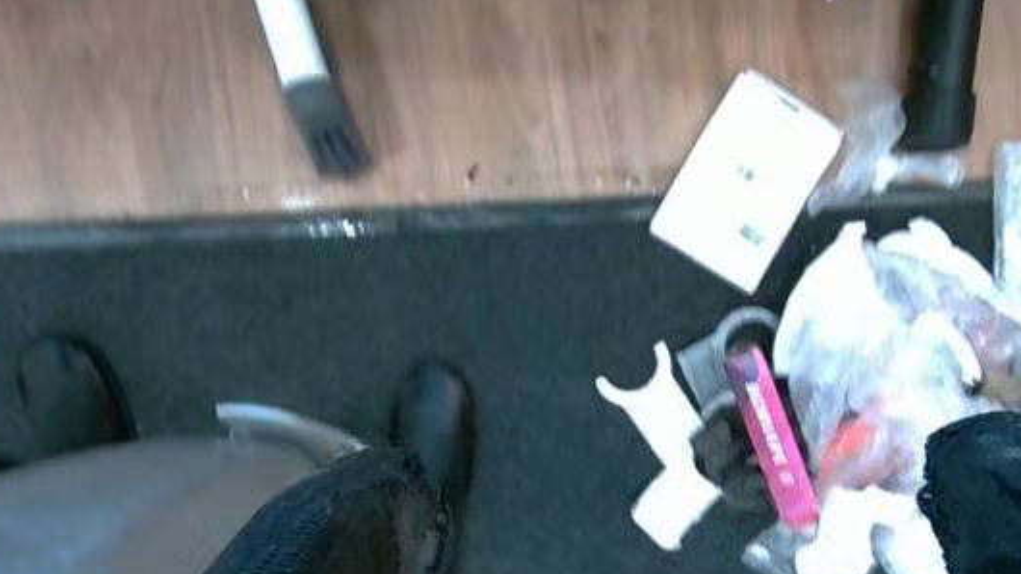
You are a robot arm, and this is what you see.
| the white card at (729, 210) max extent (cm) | 15 |
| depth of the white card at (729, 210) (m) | 0.63 |
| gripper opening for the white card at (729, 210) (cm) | 10 |
